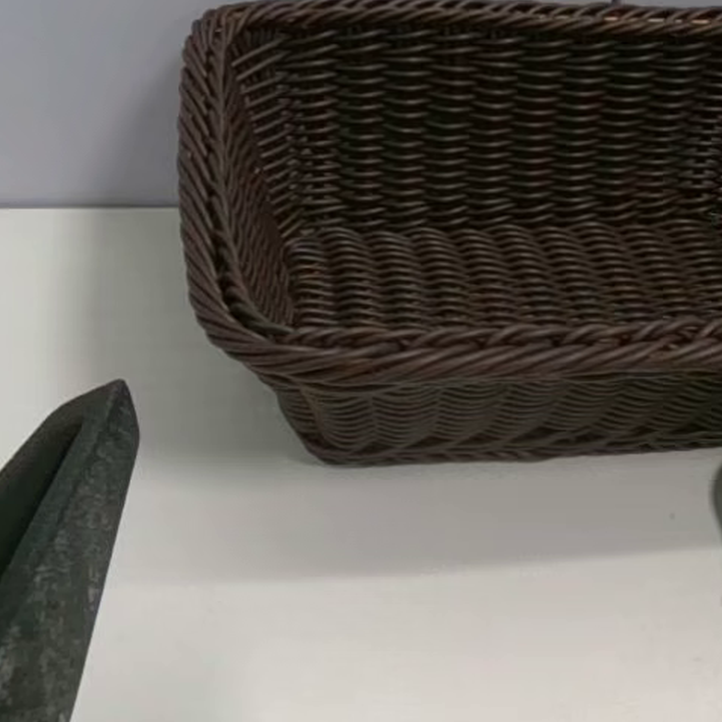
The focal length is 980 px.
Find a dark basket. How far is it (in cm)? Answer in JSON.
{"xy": [571, 218], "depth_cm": 47.1}
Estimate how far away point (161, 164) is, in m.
0.45
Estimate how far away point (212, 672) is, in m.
0.32
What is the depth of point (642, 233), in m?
0.47
